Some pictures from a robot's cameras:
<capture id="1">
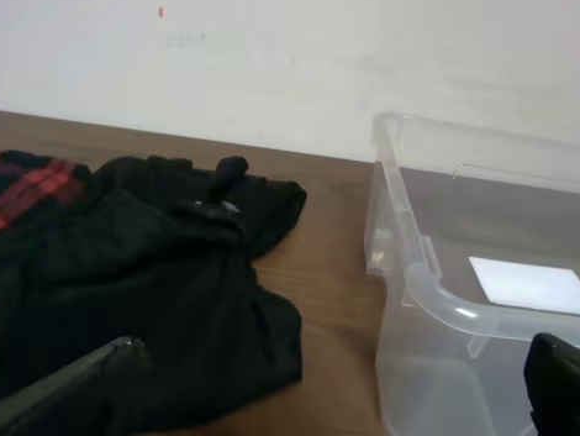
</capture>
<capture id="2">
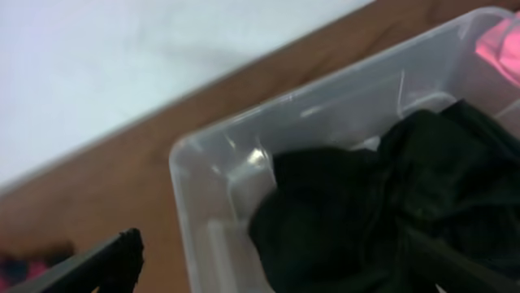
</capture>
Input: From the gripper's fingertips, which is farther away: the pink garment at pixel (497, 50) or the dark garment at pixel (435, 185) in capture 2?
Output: pink garment
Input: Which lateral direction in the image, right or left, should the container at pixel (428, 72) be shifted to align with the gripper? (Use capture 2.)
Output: left
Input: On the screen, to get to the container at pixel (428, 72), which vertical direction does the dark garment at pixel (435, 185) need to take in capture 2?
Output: up
